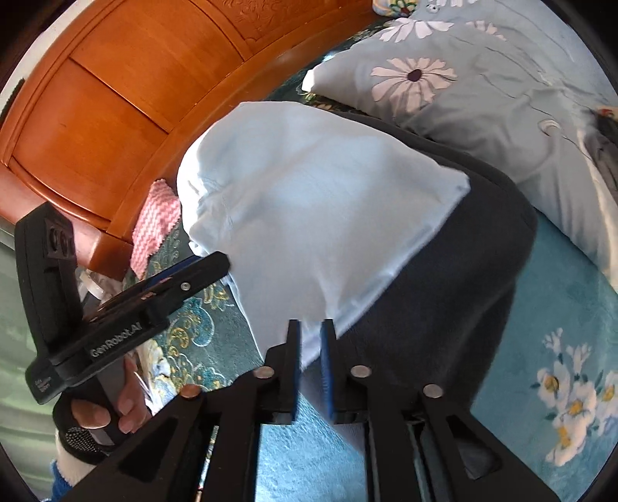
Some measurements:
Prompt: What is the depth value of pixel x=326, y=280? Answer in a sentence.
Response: Looking through the camera, pixel x=326, y=280 is about 134 mm away.

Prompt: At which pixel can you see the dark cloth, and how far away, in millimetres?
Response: x=456, y=294, 123 mm

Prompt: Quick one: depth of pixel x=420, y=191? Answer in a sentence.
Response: The picture puts pixel x=420, y=191 at a depth of 115 mm.

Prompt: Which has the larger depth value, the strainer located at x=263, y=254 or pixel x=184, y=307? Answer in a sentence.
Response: I'd need a view that shows the strainer, and this one doesn't.

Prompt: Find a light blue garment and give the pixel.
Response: x=309, y=201

